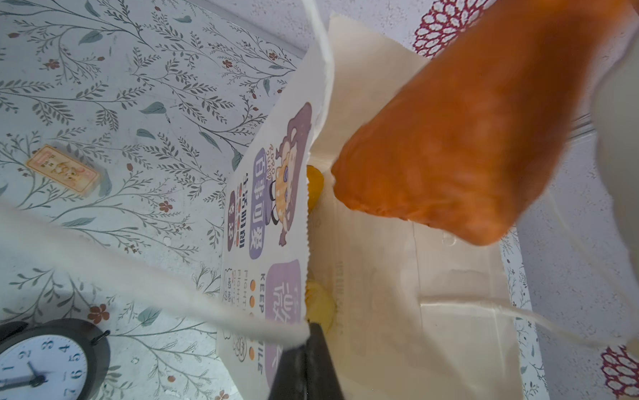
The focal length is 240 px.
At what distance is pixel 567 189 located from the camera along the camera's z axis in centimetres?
68.1

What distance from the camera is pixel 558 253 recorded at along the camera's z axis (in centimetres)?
66.5

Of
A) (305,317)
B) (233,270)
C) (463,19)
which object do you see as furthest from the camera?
(463,19)

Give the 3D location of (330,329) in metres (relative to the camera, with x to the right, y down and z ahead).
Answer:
(0.011, 0.123, 0.245)

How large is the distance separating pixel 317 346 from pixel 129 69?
1.396 feet

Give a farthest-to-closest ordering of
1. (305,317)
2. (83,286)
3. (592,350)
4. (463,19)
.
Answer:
(592,350) → (463,19) → (83,286) → (305,317)

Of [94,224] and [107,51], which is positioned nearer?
[94,224]

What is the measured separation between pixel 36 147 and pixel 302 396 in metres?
0.39

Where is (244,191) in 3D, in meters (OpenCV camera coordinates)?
(-0.065, -0.007, 0.202)

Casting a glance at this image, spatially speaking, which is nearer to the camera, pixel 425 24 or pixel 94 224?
pixel 94 224

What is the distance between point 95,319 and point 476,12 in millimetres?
710

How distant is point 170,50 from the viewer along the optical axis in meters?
0.36

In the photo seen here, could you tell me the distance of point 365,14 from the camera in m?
0.46

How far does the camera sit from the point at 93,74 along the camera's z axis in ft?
1.00

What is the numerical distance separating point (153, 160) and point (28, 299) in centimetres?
18.2

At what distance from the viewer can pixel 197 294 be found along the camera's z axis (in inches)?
11.44

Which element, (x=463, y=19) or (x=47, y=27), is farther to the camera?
(x=463, y=19)

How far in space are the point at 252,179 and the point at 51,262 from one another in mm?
247

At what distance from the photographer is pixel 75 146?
274mm

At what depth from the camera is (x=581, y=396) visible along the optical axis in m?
0.57

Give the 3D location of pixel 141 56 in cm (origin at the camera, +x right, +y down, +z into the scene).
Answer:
(-26.1, -19.7, 33.9)

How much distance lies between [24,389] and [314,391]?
0.30m

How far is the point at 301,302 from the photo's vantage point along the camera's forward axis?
91 mm
